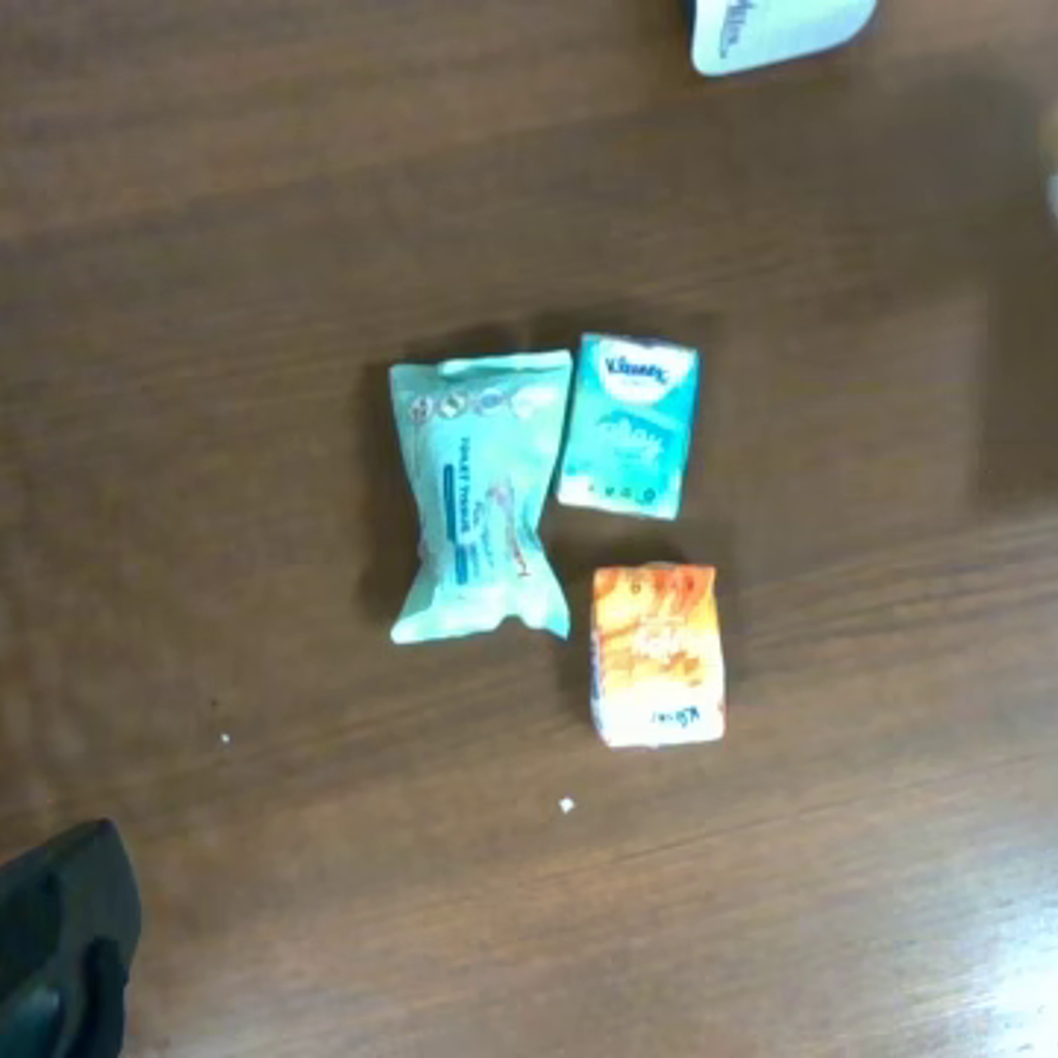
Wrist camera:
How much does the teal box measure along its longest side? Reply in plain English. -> About 2.9 in, I think.
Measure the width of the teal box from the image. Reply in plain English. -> Close to 2.0 in.
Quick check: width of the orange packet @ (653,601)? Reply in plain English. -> Looks like 2.1 in.
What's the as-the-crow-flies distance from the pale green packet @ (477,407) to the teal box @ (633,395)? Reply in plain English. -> About 2.6 in, straight-line.
